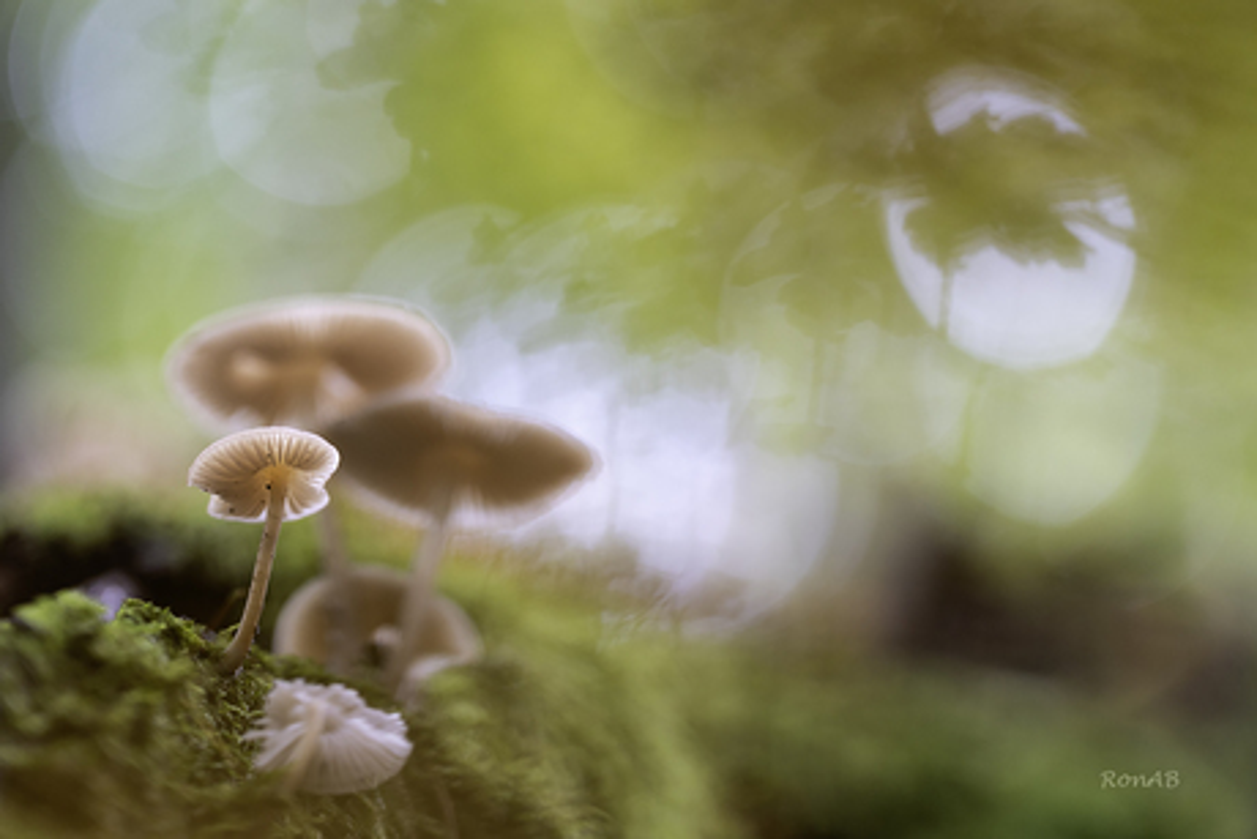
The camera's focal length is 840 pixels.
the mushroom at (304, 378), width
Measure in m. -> approximately 0.031 m
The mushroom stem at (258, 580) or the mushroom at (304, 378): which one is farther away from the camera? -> the mushroom
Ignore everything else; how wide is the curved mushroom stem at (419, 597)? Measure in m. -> approximately 0.003 m
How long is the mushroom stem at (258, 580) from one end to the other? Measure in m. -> approximately 0.016 m
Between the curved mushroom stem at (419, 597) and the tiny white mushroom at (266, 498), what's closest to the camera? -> the tiny white mushroom
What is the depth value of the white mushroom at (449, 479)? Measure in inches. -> approximately 4.2 in
